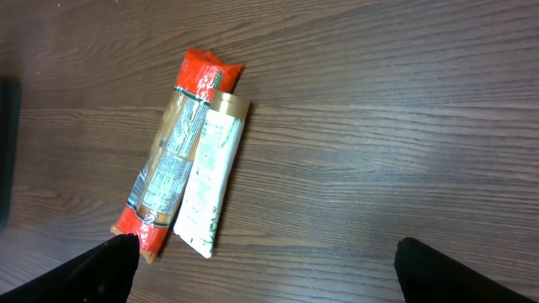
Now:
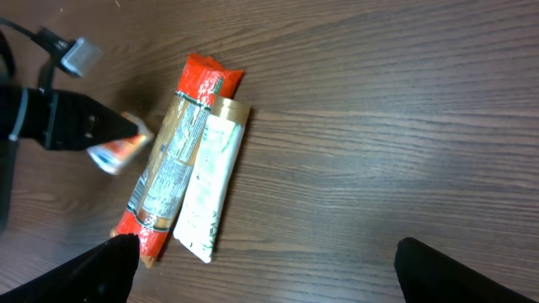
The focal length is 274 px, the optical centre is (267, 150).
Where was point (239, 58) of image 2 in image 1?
[238, 52]
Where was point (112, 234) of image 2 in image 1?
[112, 229]
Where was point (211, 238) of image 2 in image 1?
[212, 233]
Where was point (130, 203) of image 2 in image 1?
[130, 199]
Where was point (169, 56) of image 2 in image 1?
[168, 51]
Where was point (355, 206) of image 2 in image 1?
[356, 200]
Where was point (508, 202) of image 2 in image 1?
[509, 195]
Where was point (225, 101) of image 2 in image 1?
[224, 96]
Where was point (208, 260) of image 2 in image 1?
[208, 255]
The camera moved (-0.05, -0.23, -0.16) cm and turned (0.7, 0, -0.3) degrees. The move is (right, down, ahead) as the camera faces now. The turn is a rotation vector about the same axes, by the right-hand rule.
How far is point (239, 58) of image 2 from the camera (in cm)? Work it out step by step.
Match in image 1: (238, 52)
Lens distortion: small
With the camera's turn undone = (238, 52) rotated by (-0.7, 0, 0.3) degrees = (239, 56)
Parallax in y = 56 - 58 = -2 px, too small to triangulate
Estimated depth ≈ 38.7 cm
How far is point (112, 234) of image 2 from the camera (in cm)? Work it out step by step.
Match in image 1: (112, 229)
Lens distortion: small
With the camera's turn undone = (112, 229) rotated by (-0.7, 0, 0.3) degrees = (111, 232)
Parallax in y = 232 - 234 = -2 px, too small to triangulate
Estimated depth ≈ 41.5 cm
